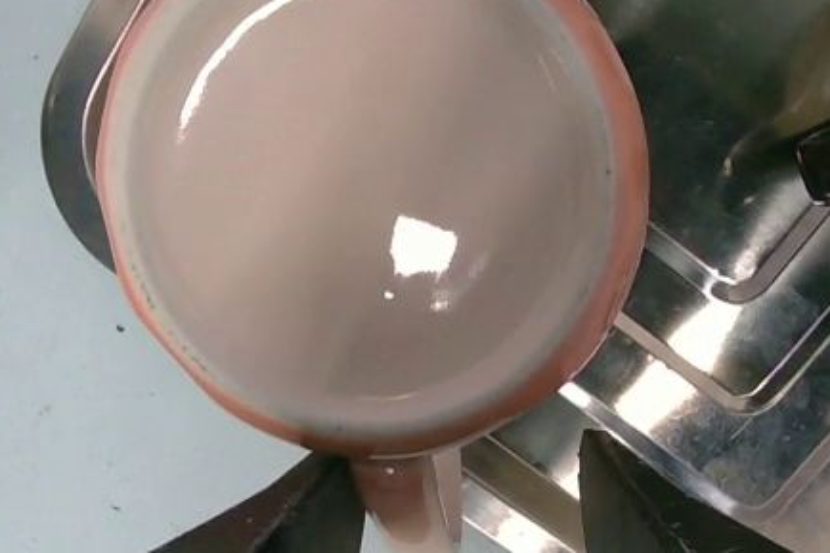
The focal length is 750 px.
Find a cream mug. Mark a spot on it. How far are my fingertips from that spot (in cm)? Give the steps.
Where the fingertips would meet: at (471, 443), depth ≈ 14.9 cm
Cream mug: at (373, 161), depth ≈ 10.6 cm
Ahead = object depth − fingertip depth = 10.6 − 14.9 = -4.3 cm
Right of the fingertips ≈ -1.3 cm
Down from the fingertips ≈ -4.5 cm
Distance = √(ahead² + right² + down²) = √((-4.3)² + (-1.3)² + (-4.5)²) = 6.4 cm
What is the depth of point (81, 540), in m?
0.224
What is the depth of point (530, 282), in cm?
10.8
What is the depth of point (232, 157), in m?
0.107
